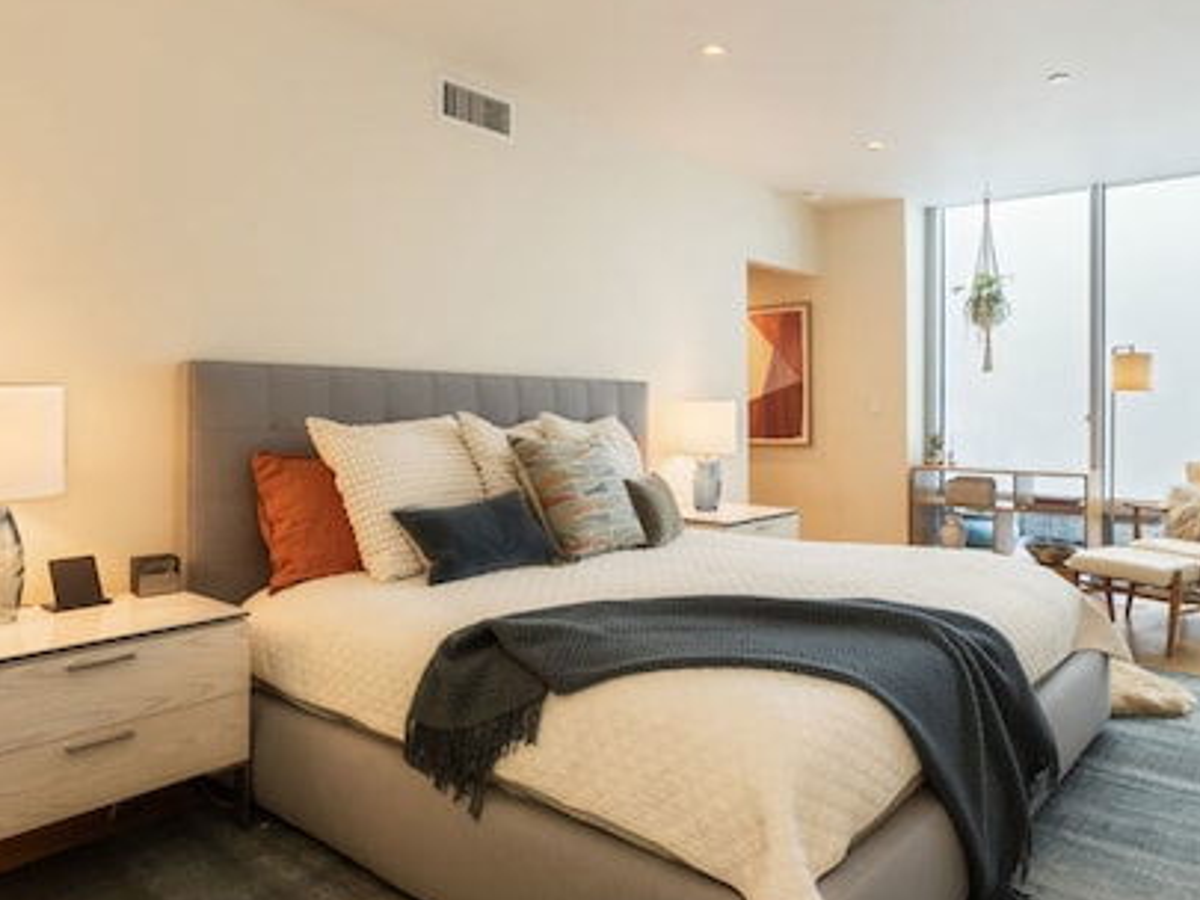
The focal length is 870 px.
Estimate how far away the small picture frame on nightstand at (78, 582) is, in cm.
250.2
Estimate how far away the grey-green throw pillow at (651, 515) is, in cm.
356.1
